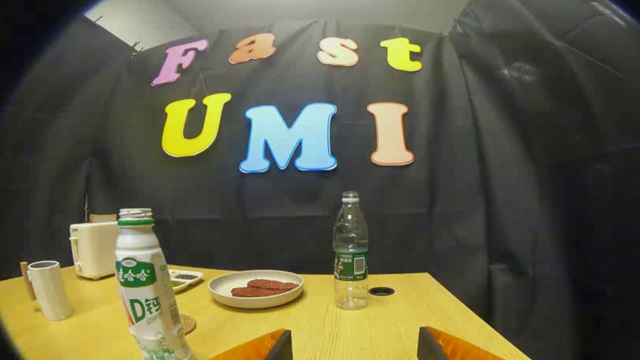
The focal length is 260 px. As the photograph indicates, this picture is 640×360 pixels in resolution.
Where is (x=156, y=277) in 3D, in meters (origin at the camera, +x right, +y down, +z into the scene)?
(-0.157, 0.091, 0.191)

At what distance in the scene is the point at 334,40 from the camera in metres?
1.058

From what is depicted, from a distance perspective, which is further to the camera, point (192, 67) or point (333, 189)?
point (192, 67)

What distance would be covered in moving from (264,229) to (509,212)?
806 millimetres

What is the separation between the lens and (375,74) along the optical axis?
994 mm

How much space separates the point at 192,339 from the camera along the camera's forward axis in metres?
0.255

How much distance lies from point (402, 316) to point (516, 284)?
54.0cm

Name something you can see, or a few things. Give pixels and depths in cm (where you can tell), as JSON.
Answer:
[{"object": "clear plastic water bottle", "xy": [352, 253]}, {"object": "round coaster", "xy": [188, 323], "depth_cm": 29.9}, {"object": "white plate", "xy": [256, 288], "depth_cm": 47.6}, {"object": "white cup", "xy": [50, 289]}, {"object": "white bottle", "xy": [148, 292], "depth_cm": 17.7}, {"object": "white toaster-like box", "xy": [94, 248]}]

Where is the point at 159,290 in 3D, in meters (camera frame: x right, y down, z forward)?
(-0.156, 0.105, 0.189)

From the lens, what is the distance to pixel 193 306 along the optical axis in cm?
38.7

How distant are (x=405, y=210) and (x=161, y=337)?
808 mm

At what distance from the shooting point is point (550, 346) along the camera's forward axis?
37.9cm

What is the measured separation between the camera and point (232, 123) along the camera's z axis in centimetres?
94.0

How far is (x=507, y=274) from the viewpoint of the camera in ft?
1.980

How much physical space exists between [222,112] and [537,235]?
120.9 centimetres

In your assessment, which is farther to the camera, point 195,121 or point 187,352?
point 195,121

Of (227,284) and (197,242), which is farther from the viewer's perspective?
(197,242)

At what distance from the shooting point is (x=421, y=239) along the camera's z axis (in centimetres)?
80.8
